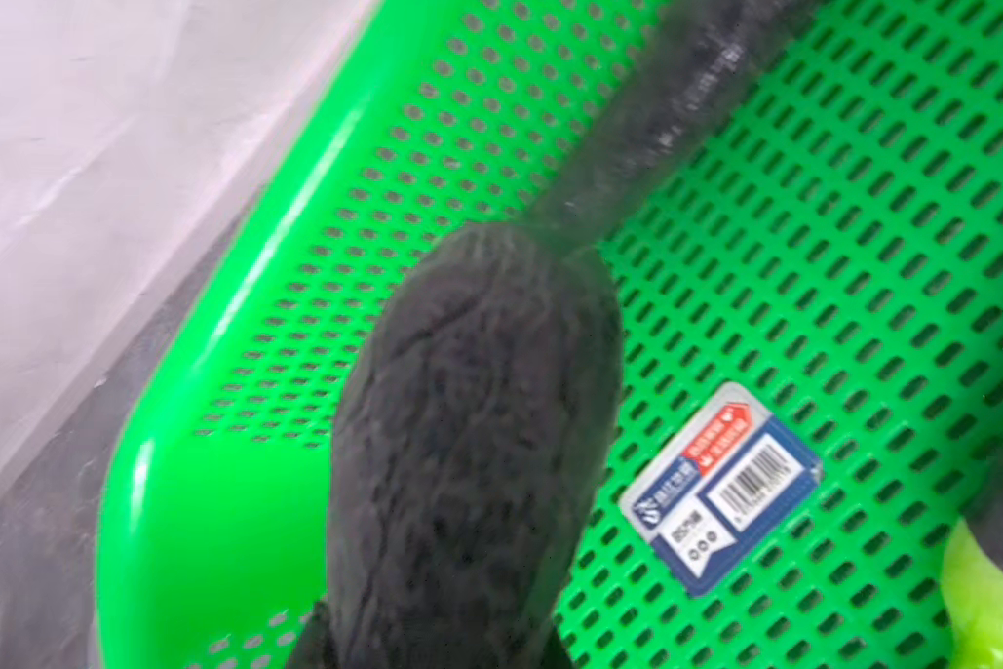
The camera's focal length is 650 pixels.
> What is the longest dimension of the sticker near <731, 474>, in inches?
2.1
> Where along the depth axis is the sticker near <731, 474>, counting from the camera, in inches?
7.9
